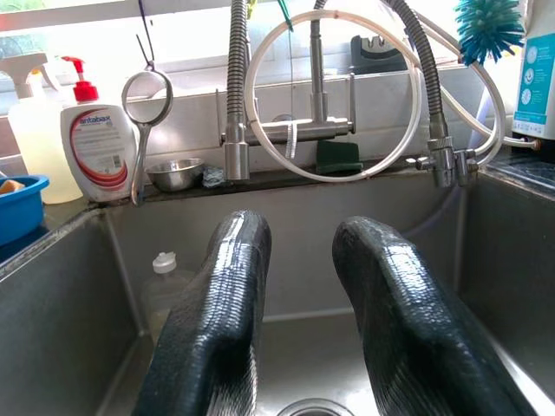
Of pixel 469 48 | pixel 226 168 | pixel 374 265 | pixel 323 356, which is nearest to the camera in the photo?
pixel 374 265

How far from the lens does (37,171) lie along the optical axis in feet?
1.603

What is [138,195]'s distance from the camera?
0.484m

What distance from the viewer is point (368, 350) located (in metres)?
0.077

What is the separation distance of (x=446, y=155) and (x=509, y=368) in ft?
0.902

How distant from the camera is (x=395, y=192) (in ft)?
1.599

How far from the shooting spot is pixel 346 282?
0.309ft

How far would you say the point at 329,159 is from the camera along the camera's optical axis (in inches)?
19.81

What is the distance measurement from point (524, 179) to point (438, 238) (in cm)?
15.4

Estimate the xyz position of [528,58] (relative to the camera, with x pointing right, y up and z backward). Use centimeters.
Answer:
(31.7, 18.9, -44.3)

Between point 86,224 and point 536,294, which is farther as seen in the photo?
point 86,224

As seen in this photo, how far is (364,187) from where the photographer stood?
1.586ft

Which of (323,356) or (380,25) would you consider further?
(323,356)

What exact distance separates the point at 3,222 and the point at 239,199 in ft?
0.862

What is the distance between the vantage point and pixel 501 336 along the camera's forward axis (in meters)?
0.437

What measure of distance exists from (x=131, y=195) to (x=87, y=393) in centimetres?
24.5

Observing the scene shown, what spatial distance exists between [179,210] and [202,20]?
283mm

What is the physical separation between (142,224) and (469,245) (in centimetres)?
46.0

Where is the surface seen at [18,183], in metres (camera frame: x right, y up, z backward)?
(-0.314, 0.028, -0.420)

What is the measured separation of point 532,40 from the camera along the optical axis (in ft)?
1.413

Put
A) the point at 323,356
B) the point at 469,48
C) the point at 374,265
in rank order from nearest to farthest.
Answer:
the point at 374,265, the point at 469,48, the point at 323,356

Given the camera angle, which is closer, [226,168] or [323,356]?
[226,168]

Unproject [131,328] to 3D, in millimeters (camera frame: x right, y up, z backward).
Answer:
(-221, -183, -520)
